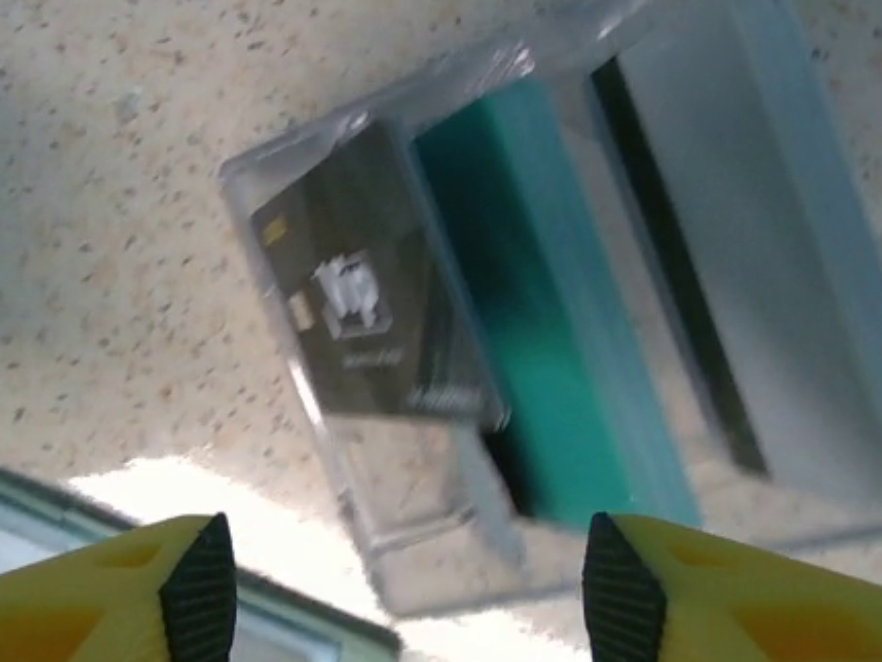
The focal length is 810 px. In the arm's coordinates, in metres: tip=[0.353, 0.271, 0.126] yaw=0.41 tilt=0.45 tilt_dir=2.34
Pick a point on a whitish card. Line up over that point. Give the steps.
Whitish card: at (745, 268)
Spot straight below the gripper: (458, 434)
Gap right in the image ≈ 0.049 m
Gap up in the image ≈ 0.030 m
Image right, in the arm's axes = (cos(yaw), sin(yaw)) = (cos(0.41), sin(0.41)) = (0.917, 0.399)
Image up, in the arm's axes = (-sin(yaw), cos(yaw)) = (-0.399, 0.917)
Move = gap right · image right + gap up · image up = 0.049 · (0.917, 0.399) + 0.030 · (-0.399, 0.917) = (0.033, 0.047) m
New position = tip + move = (0.353, 0.271) + (0.033, 0.047) = (0.386, 0.318) m
Distance to move = √(0.033² + 0.047²) = 0.057 m
Lined up already (within 0.02 m)? 0.057 ≥ 0.02, so no
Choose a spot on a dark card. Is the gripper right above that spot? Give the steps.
Dark card: at (364, 299)
Spot straight below the gripper: (458, 434)
Gap right in the image ≈ -0.019 m
Gap up in the image ≈ 0.024 m
Image right, in the arm's axes = (cos(yaw), sin(yaw)) = (cos(0.41), sin(0.41)) = (0.917, 0.399)
Image up, in the arm's axes = (-sin(yaw), cos(yaw)) = (-0.399, 0.917)
Move = gap right · image right + gap up · image up = -0.019 · (0.917, 0.399) + 0.024 · (-0.399, 0.917) = (-0.027, 0.014) m
New position = tip + move = (0.353, 0.271) + (-0.027, 0.014) = (0.326, 0.285) m
Distance to move = √((-0.027)² + 0.014²) = 0.030 m
Lined up (within 0.02 m)? 0.030 ≥ 0.02, so no
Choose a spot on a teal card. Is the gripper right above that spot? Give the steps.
Teal card: at (531, 311)
Spot straight below the gripper: (458, 434)
Gap right in the image ≈ 0.014 m
Gap up in the image ≈ 0.021 m
Image right, in the arm's axes = (cos(yaw), sin(yaw)) = (cos(0.41), sin(0.41)) = (0.917, 0.399)
Image up, in the arm's axes = (-sin(yaw), cos(yaw)) = (-0.399, 0.917)
Move = gap right · image right + gap up · image up = 0.014 · (0.917, 0.399) + 0.021 · (-0.399, 0.917) = (0.004, 0.025) m
New position = tip + move = (0.353, 0.271) + (0.004, 0.025) = (0.357, 0.296) m
Distance to move = √(0.004² + 0.025²) = 0.025 m
Lined up (within 0.02 m)? 0.025 ≥ 0.02, so no
